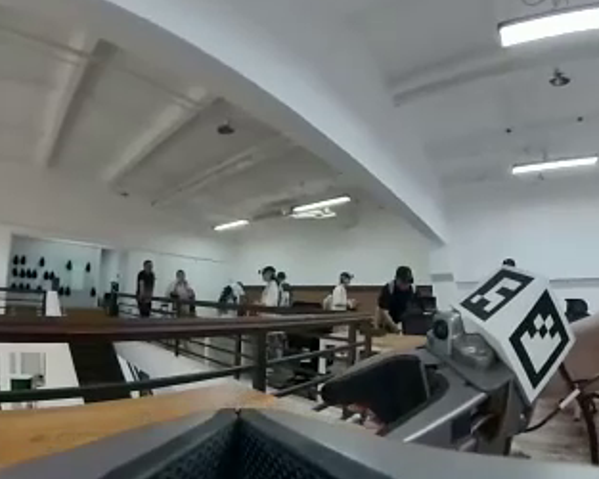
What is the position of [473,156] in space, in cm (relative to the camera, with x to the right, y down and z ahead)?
(291.0, -139.5, 460.9)

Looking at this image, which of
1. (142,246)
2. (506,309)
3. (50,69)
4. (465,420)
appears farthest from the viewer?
(142,246)

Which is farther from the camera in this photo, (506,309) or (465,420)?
(506,309)

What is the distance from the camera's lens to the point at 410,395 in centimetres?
24.1

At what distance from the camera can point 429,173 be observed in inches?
182.65

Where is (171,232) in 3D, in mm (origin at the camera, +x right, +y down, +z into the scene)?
(-2868, -188, 6087)

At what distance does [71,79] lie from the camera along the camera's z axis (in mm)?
2699

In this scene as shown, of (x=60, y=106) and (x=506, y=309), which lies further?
(x=60, y=106)

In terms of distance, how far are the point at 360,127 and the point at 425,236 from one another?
2.749 m

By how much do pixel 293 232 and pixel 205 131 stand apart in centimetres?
311.1

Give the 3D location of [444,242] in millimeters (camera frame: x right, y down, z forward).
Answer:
(2597, 20, 5092)

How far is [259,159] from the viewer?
190.41 inches

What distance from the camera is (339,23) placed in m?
2.542

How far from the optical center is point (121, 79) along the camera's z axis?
3040 mm

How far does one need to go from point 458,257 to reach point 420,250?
754 millimetres

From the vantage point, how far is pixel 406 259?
5.724 metres

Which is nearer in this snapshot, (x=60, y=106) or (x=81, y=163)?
(x=60, y=106)

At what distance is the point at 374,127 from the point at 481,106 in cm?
188.8

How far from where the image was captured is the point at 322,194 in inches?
238.30

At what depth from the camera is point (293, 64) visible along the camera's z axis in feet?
5.886

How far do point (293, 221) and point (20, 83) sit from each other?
5617 millimetres

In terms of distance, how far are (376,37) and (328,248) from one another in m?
4.220

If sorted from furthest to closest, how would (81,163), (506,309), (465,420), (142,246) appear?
1. (142,246)
2. (81,163)
3. (506,309)
4. (465,420)
